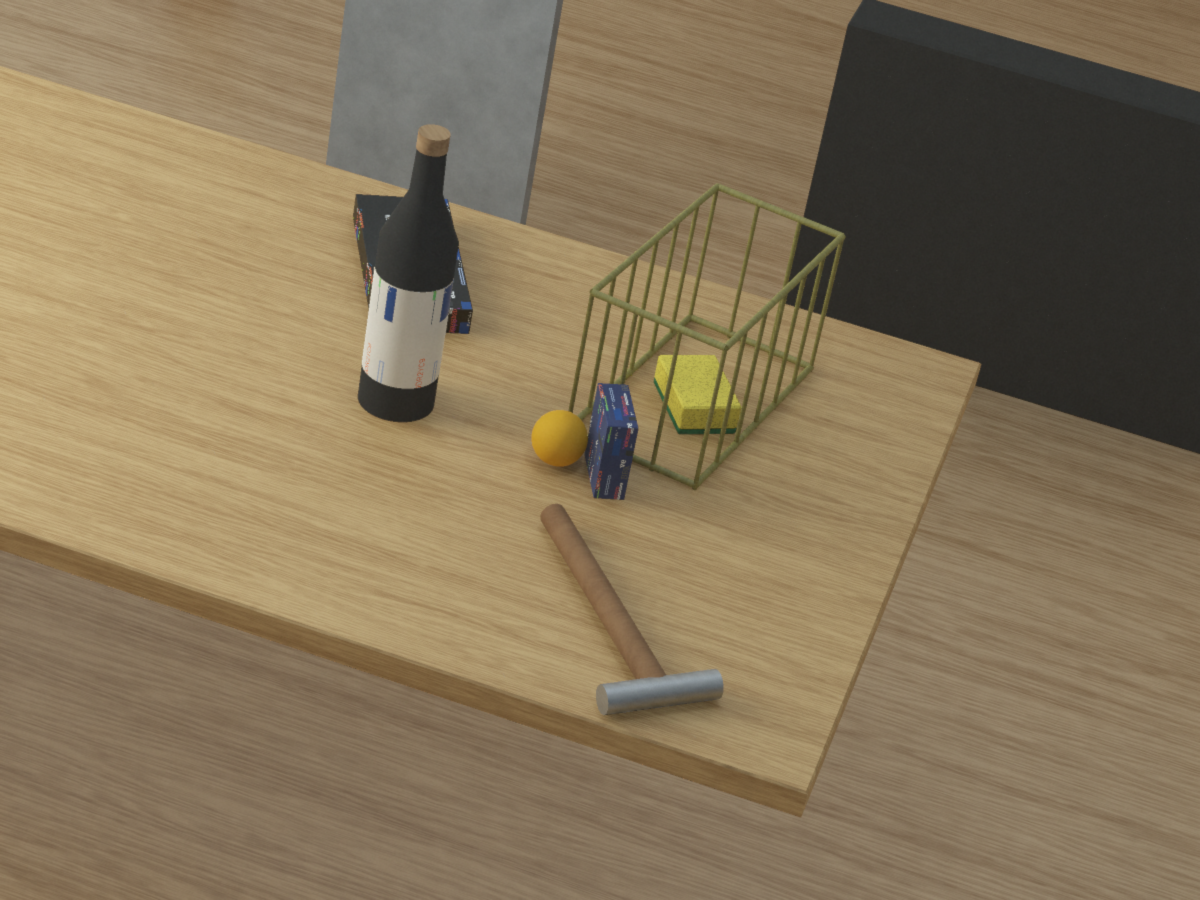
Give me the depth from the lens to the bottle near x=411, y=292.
2.69 metres.

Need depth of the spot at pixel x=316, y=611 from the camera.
2.51 metres.

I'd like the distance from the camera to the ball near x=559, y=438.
2.71 metres.

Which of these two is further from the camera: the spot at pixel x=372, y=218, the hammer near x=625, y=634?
The spot at pixel x=372, y=218.

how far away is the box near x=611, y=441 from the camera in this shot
2.68 metres.

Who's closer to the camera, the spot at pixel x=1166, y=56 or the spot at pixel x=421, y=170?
The spot at pixel x=421, y=170.

